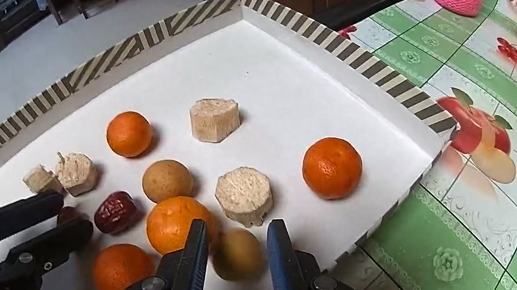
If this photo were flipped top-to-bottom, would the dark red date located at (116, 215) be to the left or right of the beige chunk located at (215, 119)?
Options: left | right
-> left
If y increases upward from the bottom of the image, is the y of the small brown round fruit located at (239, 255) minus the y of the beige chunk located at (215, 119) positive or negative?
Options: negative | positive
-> negative
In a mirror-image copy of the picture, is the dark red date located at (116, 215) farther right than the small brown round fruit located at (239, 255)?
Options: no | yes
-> yes
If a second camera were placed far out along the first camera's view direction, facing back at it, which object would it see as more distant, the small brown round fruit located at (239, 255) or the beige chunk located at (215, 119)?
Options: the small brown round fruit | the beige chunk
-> the small brown round fruit
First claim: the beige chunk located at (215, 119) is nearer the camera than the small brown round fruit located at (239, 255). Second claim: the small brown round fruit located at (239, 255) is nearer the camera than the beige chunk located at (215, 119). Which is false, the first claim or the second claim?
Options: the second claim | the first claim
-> the first claim
